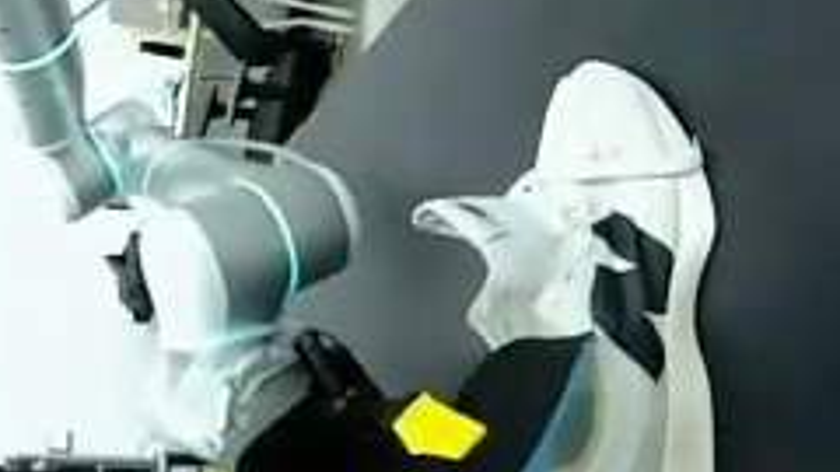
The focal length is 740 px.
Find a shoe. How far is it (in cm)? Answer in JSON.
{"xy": [596, 246], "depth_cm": 41.6}
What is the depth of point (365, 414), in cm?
39.3
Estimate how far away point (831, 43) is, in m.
0.37
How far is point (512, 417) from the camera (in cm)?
33.8
